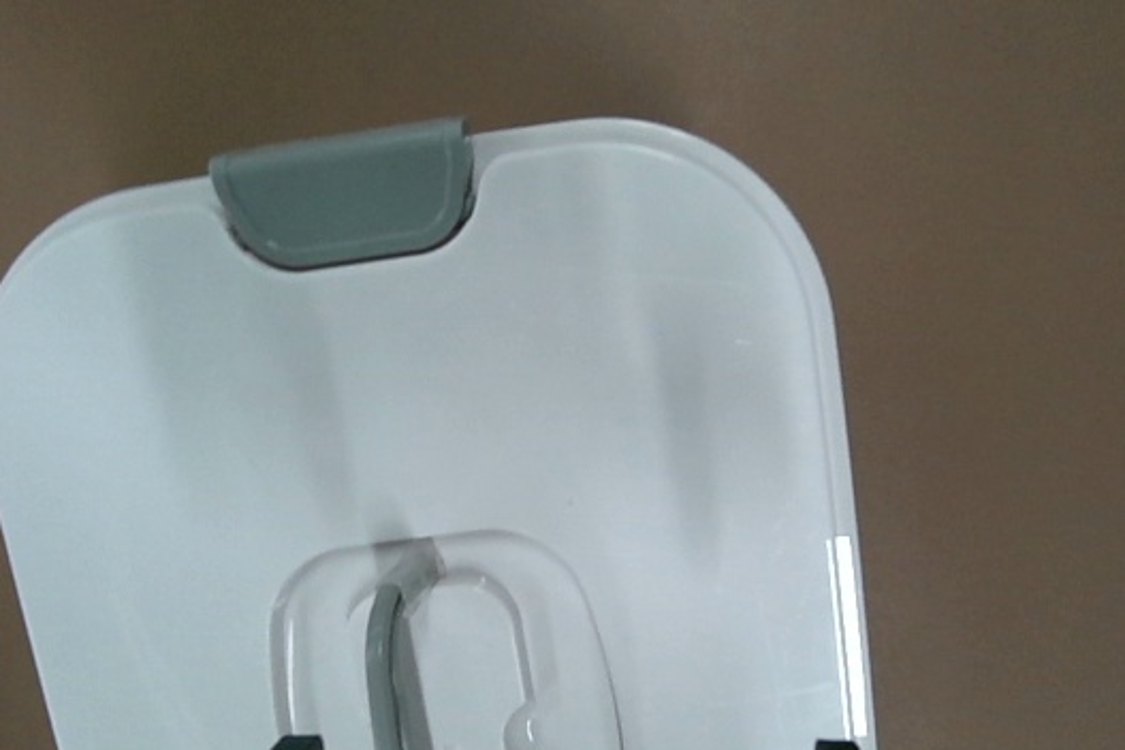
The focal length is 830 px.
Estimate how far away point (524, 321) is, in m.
0.212
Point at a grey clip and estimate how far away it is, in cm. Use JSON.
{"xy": [346, 191], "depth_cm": 20.4}
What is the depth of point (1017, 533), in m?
0.373
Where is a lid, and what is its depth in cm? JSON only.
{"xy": [639, 377], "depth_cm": 21.4}
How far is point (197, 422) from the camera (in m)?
0.221
